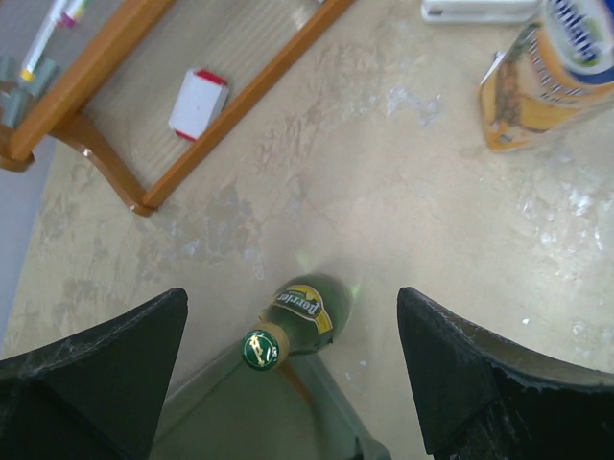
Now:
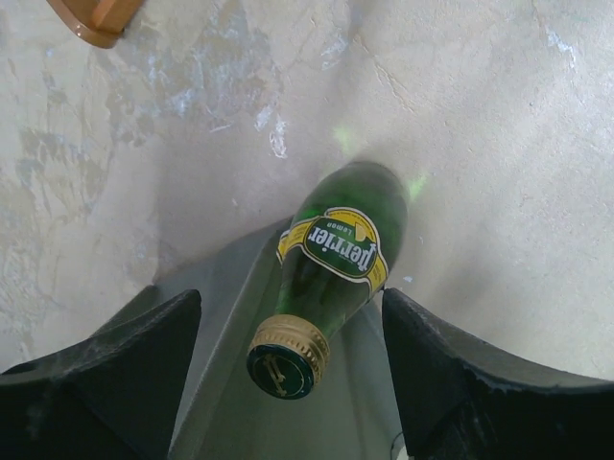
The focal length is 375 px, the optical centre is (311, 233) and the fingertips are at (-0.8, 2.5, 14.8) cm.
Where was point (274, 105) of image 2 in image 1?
[256, 244]
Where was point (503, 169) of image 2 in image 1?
[409, 268]
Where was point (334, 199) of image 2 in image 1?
[293, 284]
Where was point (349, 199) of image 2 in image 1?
[302, 282]
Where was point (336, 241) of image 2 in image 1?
[293, 298]
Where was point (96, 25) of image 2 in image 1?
[143, 203]
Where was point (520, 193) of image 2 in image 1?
[424, 283]
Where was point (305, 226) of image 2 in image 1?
[275, 296]
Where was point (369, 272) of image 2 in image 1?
[316, 317]
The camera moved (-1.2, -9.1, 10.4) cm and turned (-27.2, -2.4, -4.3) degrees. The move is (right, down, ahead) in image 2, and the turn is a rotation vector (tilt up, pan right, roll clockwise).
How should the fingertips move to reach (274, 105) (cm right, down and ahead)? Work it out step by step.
Same point in image 1: (256, 244)
Lens distortion: small
With the camera's turn undone = (256, 244) rotated by (27.2, 2.4, 4.3) degrees = (274, 50)
Disparity in y = 50 - 105 = -55 px
Pixels from centre = 50 - 233 = -183 px
Depth = (focal length * move down - pixels from centre * move ahead) / disparity = (375 * (-9.1) - (-183) * 10.4) / (-55) = (-3412.5 - (-1903.2)) / (-55) = -1509.3 / (-55) = 27.4 cm
Right of the camera = (x - centre x) * depth / focal length = (274 - 311) * 27.4 / 375 = -2.7 cm
Down from the camera = (y - centre y) * depth / focal length = (105 - 233) * 27.4 / 375 = -9.4 cm
From the fingertips = (right, down, depth) - fingertips = (-2.7, -9.4, 27.4) - (-0.8, 2.5, 14.8) = (-1.9, -11.9, 12.6) cm
Would closing now pinch that exact spot? no
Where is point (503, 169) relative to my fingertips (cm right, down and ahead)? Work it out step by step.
Same point in image 1: (409, 268)
Lens distortion: small
With the camera's turn undone = (409, 268) rotated by (27.2, 2.4, 4.3) degrees = (438, 91)
Disparity in y = 91 - 169 = -78 px
Pixels from centre = 91 - 233 = -142 px
Depth = (focal length * move down - pixels from centre * move ahead) / disparity = (375 * (-9.1) - (-142) * 10.4) / (-78) = (-3412.5 - (-1476.8)) / (-78) = -1935.7 / (-78) = 24.8 cm
Right of the camera ≈ 12.9 cm
Down from the camera ≈ -4.3 cm
From the fingertips = (right, down, depth) - fingertips = (12.9, -4.3, 24.8) - (-0.8, 2.5, 14.8) = (13.7, -6.8, 10.0) cm
Would closing now pinch that exact spot? no
